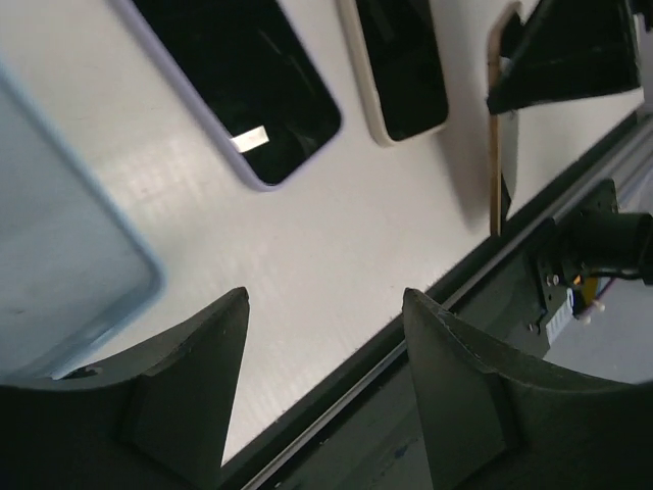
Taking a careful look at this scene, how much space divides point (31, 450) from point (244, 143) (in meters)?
0.18

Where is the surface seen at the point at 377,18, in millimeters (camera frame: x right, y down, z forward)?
(31, -146, 250)

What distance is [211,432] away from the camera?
0.10m

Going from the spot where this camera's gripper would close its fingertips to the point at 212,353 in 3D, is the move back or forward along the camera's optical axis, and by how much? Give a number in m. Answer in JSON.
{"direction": "back", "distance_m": 0.044}

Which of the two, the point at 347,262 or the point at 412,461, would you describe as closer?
the point at 347,262

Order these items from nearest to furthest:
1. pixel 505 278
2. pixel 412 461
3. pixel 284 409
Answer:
1. pixel 284 409
2. pixel 412 461
3. pixel 505 278

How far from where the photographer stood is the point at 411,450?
31.2 cm

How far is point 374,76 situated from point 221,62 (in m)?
0.10

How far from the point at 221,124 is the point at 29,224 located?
3.73 inches

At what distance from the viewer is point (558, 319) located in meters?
0.44

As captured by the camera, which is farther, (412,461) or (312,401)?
(412,461)

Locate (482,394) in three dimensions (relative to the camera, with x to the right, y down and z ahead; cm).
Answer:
(2.8, 2.6, 7.3)

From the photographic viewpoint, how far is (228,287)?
0.719ft

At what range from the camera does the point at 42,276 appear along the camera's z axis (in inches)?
6.66

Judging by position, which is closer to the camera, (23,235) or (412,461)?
(23,235)

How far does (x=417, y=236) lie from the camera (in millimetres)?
305

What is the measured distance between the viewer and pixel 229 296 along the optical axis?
134 mm

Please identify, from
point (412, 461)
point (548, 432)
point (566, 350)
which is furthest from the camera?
point (566, 350)

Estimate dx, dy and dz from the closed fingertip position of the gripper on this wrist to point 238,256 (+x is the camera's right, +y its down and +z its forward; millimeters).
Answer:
(-48, -14, 72)

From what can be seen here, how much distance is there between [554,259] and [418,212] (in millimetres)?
207

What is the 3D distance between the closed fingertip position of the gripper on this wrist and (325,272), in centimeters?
10.7

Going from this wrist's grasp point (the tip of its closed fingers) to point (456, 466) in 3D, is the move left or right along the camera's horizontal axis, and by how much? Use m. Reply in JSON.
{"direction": "right", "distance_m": 0.030}

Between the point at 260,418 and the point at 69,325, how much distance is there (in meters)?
0.12

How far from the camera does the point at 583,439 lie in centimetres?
4.9

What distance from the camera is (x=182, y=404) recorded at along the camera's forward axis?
0.08 m

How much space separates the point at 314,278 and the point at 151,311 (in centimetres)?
9.7

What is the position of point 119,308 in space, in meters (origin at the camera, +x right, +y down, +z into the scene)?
(-0.099, 0.027, 0.188)
